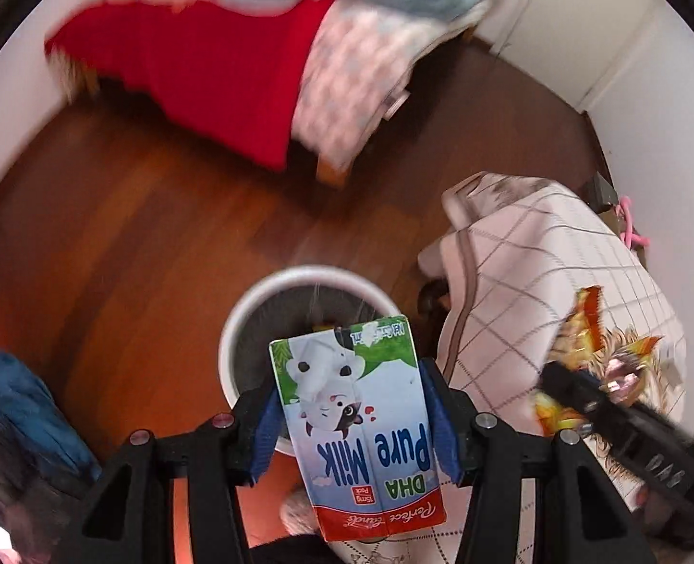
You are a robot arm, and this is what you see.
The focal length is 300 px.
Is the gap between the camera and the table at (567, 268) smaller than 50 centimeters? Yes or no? Yes.
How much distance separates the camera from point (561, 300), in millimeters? 250 millimeters.
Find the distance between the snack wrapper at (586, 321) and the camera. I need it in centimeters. 23.2 centimeters.
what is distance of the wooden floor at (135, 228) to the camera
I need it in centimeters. 63.9 centimeters.
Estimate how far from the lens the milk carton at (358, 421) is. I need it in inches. 3.6 inches.
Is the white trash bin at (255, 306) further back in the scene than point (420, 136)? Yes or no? No.
